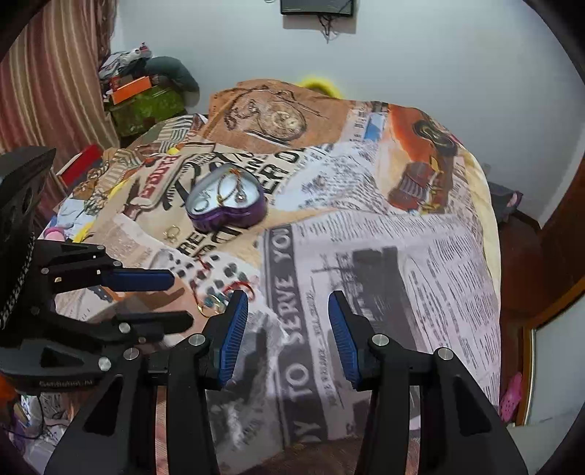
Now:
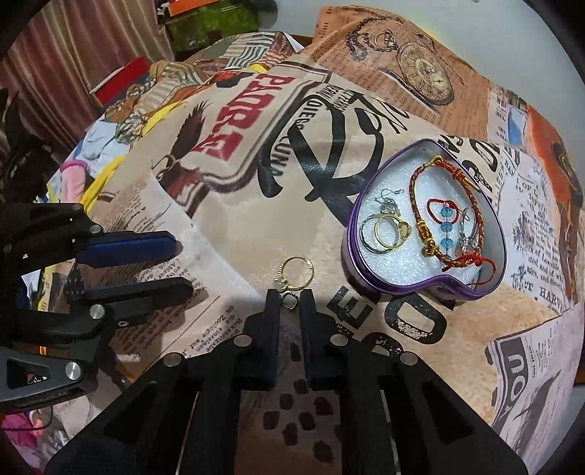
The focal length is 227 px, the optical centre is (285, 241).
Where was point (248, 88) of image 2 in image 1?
[159, 165]
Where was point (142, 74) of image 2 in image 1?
[97, 159]
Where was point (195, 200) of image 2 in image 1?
[136, 215]
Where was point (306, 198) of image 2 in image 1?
[181, 206]
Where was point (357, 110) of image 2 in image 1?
[210, 163]
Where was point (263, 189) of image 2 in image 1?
[164, 207]
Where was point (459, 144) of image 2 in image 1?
[264, 159]
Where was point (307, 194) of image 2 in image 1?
[181, 204]
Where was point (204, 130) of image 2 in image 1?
[140, 188]
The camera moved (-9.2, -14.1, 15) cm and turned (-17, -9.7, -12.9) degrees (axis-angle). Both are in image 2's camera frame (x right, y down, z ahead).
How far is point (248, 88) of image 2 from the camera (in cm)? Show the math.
In image 1: (159, 165)
Lens distortion: too large to triangulate
Depth by eye ≈ 17.2 cm
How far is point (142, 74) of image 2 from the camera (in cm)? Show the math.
In image 1: (97, 159)
Lens distortion: too large to triangulate
Depth by eye ≈ 62.9 cm
